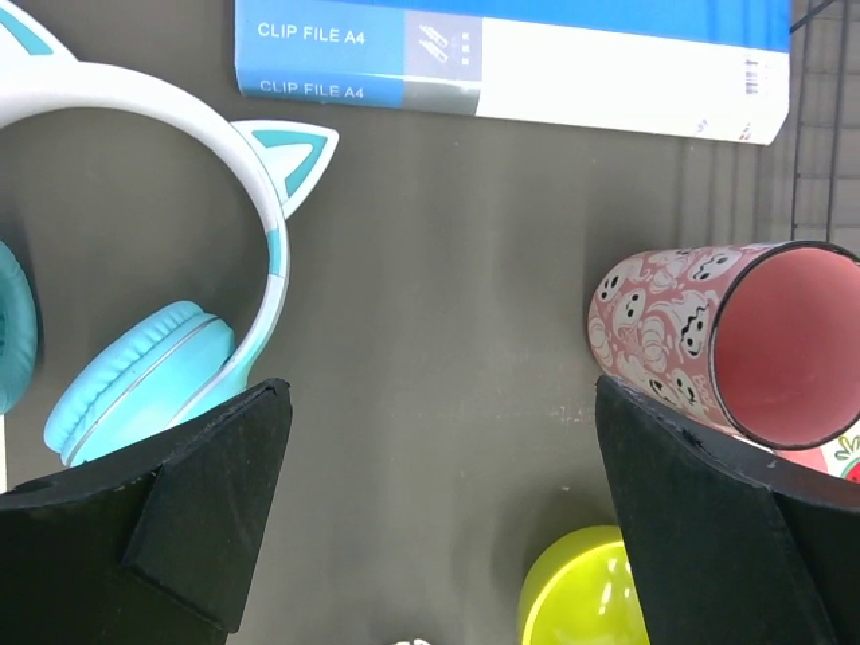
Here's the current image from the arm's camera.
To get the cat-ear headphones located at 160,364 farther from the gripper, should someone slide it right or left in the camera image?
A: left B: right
A

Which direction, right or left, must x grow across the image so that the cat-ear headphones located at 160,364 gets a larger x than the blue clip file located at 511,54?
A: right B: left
B

